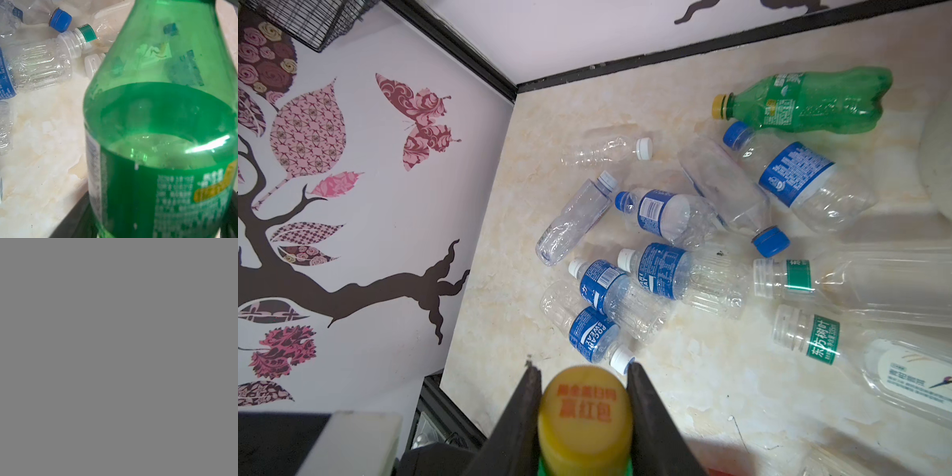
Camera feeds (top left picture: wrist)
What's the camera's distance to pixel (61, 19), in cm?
~31.1 centimetres
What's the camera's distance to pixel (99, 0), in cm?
~37.6 centimetres
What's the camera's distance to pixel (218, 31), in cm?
~5.9 centimetres
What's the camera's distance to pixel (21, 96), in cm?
~32.4 centimetres
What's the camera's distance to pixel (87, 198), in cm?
~9.3 centimetres
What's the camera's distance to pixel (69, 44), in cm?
~30.9 centimetres
